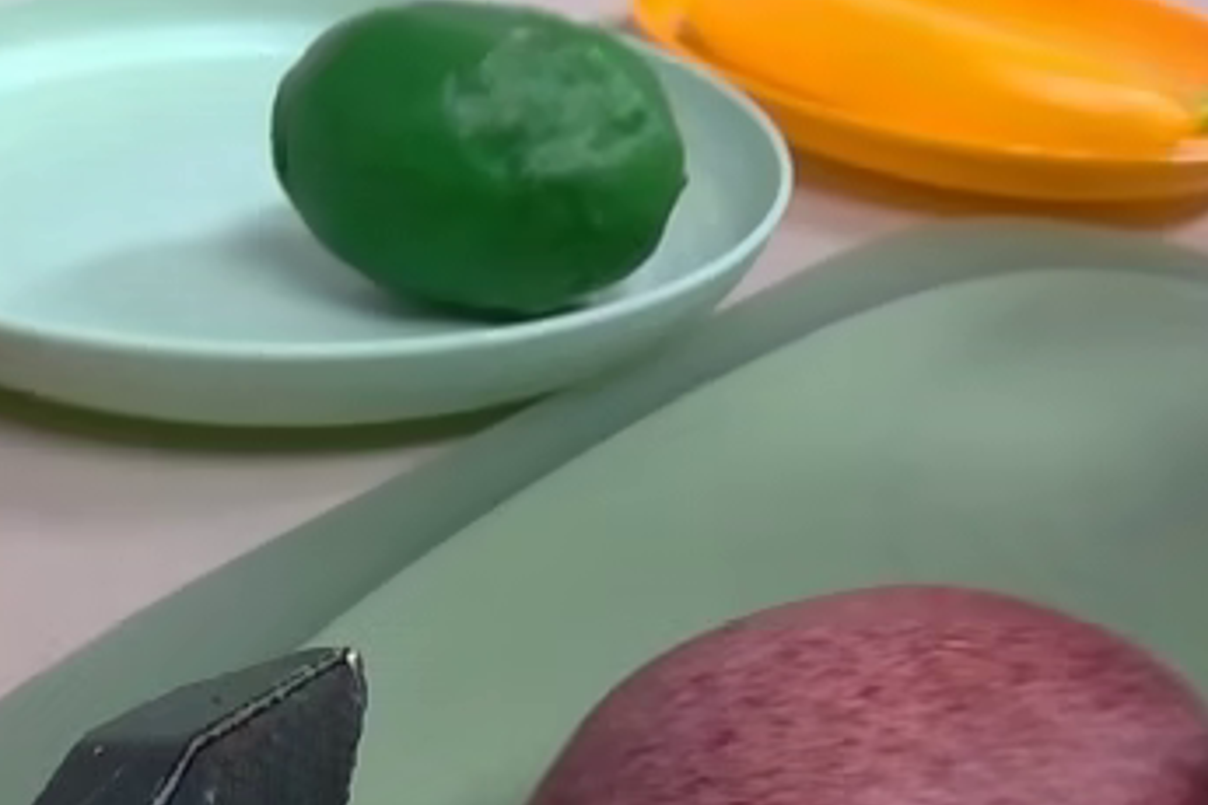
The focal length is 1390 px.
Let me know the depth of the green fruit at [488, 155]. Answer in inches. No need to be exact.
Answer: Approx. 9 inches
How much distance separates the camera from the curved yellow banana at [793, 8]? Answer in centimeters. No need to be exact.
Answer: Approx. 39 centimeters
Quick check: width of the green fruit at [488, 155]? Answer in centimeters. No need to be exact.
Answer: Approx. 7 centimeters
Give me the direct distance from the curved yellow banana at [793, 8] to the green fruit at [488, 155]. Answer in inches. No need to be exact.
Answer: Approx. 8 inches
